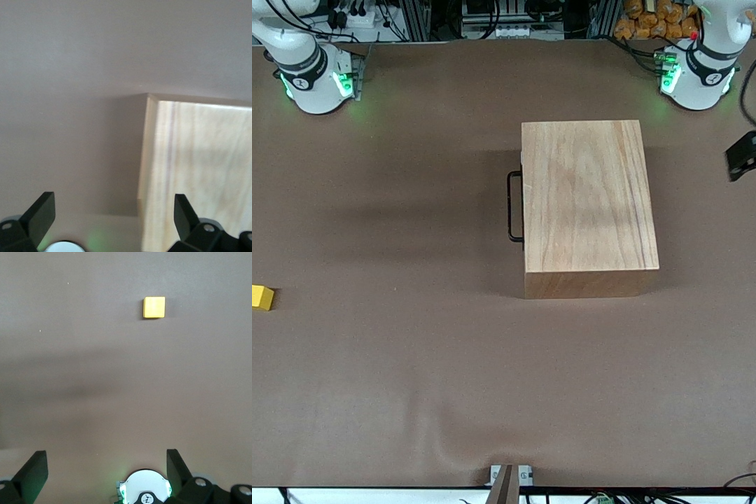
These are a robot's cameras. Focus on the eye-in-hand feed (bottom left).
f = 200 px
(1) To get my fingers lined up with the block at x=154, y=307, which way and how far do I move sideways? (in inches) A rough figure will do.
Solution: Right by 4 inches.
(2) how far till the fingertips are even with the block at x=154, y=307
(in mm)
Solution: 376 millimeters.
